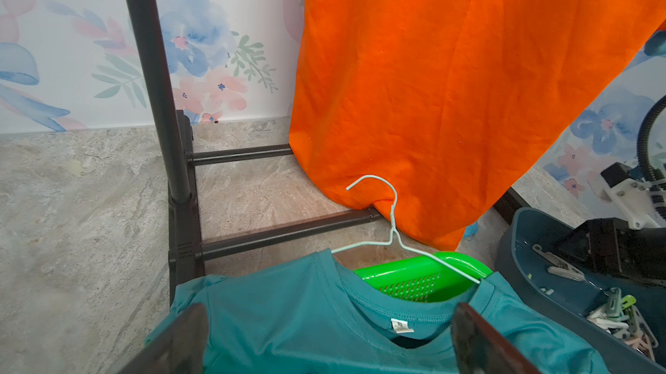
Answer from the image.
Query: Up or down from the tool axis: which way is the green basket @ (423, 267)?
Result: down
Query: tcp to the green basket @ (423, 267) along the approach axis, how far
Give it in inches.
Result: 6.7 inches
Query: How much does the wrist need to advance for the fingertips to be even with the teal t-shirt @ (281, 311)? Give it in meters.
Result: 0.099 meters
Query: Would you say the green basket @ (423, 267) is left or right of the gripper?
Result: right
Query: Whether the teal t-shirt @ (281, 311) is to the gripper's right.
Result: nope
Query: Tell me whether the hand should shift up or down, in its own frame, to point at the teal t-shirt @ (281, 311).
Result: down
